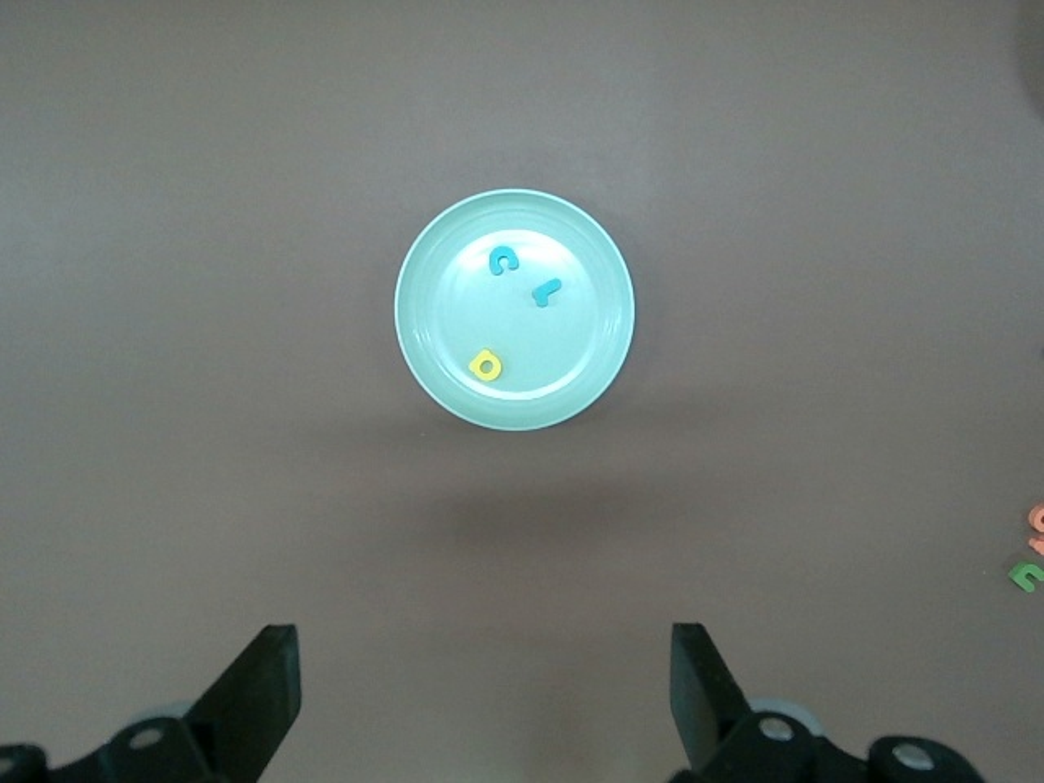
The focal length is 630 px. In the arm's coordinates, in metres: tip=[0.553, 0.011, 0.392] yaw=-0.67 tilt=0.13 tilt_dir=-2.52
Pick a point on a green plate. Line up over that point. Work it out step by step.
Green plate: pixel (513, 292)
Going straight down, the gripper lands at: (530, 376)
Offset right in the picture ≈ -0.014 m
Offset up in the picture ≈ 0.072 m
Picture right, in the arm's axes = (cos(yaw), sin(yaw)) = (cos(-0.67), sin(-0.67)) = (0.784, -0.621)
Picture up, in the arm's axes = (-sin(yaw), cos(yaw)) = (0.621, 0.784)
Move = offset right * picture right + offset up * picture up = -0.014 * (0.784, -0.621) + 0.072 * (0.621, 0.784) = (0.034, 0.065) m
Target = tip + move = (0.553, 0.011) + (0.034, 0.065) = (0.587, 0.076) m
Length of the move = sqrt(0.034^2 + 0.065^2) = 0.073 m
Lined up before the move (within 0.02 m)? 0.073 >= 0.02, so no
